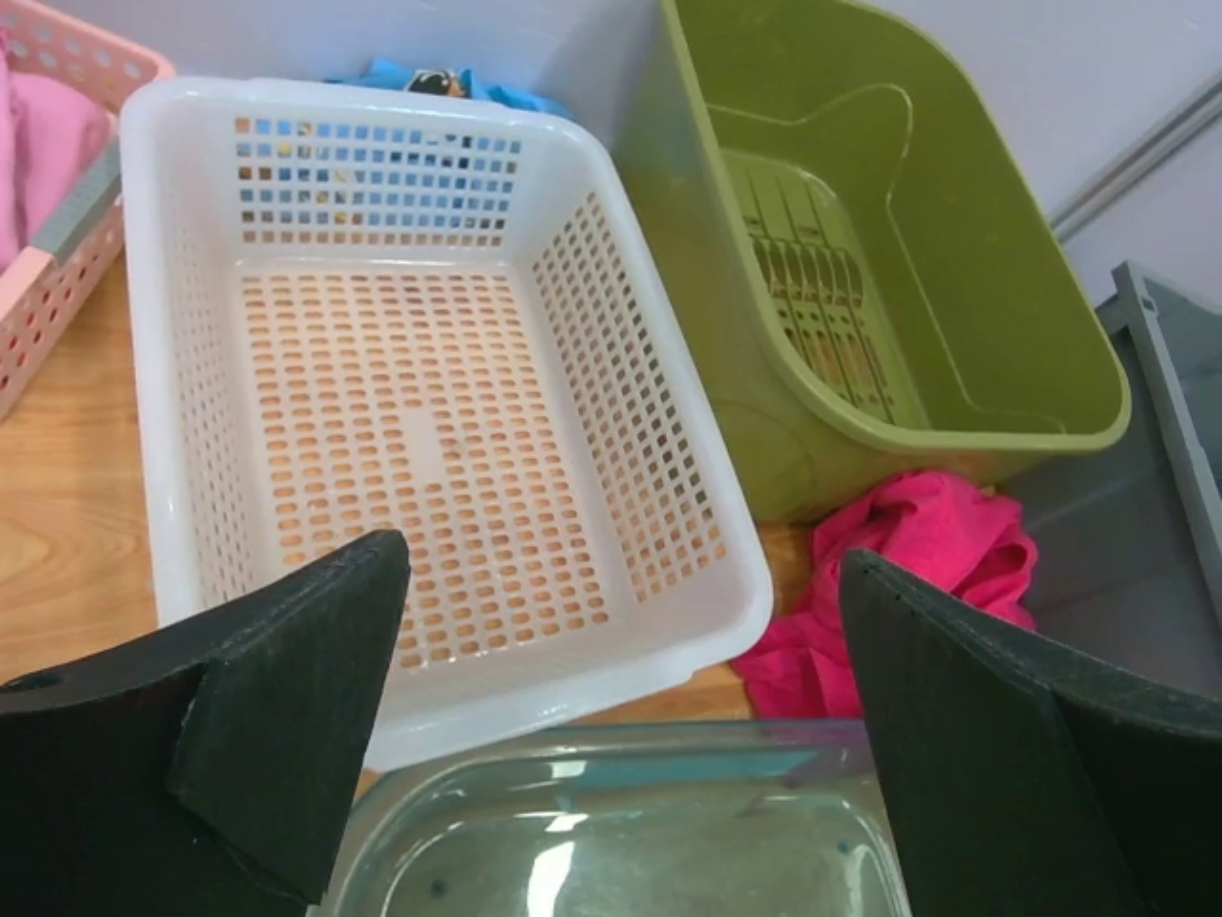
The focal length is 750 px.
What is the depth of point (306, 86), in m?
0.39
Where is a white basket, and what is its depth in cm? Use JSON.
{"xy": [621, 554], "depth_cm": 44.8}
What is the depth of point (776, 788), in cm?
43.2
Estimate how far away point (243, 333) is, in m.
0.43
